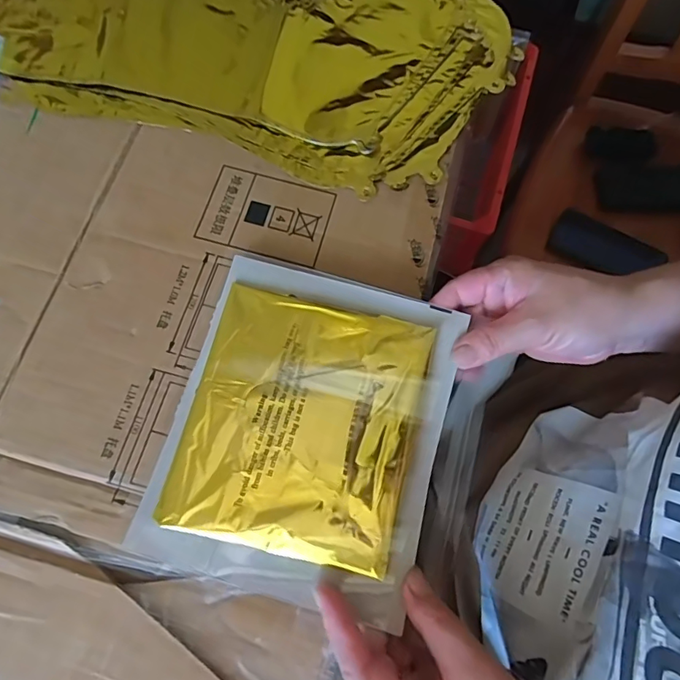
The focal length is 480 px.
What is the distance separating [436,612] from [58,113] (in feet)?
1.45

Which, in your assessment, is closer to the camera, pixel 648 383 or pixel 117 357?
pixel 117 357

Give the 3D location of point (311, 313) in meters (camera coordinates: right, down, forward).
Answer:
(-0.018, -0.018, 0.314)

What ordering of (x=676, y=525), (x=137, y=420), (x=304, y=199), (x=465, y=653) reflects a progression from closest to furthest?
(x=676, y=525) → (x=465, y=653) → (x=137, y=420) → (x=304, y=199)

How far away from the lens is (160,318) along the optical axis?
1.075 ft

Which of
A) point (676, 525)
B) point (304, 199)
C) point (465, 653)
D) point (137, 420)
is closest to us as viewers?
point (676, 525)

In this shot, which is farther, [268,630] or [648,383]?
[648,383]

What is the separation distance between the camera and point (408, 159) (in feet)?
1.22

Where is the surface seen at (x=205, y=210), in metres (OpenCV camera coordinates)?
(-0.100, -0.097, 0.354)

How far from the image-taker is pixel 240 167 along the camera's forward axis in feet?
1.19

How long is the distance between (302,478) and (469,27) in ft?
1.33

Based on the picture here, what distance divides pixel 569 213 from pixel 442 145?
476 mm

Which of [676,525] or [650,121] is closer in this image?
[676,525]

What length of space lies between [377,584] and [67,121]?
1.314 feet

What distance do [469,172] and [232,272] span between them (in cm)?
61.2

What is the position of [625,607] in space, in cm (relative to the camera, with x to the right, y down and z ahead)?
(11.9, 11.1, 20.5)

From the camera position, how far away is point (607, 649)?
0.676ft

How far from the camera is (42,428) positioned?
303mm

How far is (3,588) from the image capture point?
27.7 centimetres

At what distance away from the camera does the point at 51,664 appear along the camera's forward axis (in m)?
0.27

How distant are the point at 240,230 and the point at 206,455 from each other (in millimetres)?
161

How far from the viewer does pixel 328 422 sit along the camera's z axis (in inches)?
11.75

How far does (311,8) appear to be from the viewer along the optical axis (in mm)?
419
